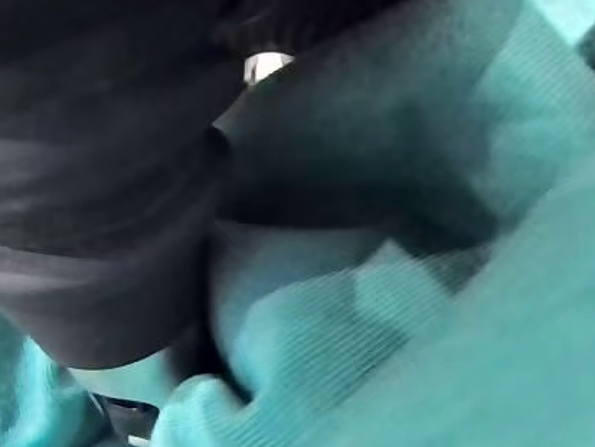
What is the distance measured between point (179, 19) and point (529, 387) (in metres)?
0.05

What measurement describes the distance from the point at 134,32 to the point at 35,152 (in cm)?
1.6

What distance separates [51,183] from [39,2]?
0.77 inches

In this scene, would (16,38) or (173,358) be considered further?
(173,358)

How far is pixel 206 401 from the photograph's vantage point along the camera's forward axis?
5.9cm

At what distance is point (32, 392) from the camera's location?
0.280 ft

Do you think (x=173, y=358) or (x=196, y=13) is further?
(x=173, y=358)

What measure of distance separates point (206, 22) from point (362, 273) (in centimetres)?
3.5

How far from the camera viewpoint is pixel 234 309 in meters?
0.06

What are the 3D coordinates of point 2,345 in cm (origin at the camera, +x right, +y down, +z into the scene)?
(-5.8, 2.4, 8.5)

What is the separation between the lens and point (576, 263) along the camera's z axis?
47mm

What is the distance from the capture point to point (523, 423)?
0.04 metres

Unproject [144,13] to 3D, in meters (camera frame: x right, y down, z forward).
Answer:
(-0.014, -0.019, 0.041)

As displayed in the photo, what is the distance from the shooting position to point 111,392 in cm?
7.3

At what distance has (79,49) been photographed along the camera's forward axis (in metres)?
0.04

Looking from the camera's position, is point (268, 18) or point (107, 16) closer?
point (107, 16)

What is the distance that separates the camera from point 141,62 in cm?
4.4

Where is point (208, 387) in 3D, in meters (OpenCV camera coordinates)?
(-0.013, 0.023, 0.061)

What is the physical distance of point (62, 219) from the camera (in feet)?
0.17

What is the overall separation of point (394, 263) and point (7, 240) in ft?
0.16
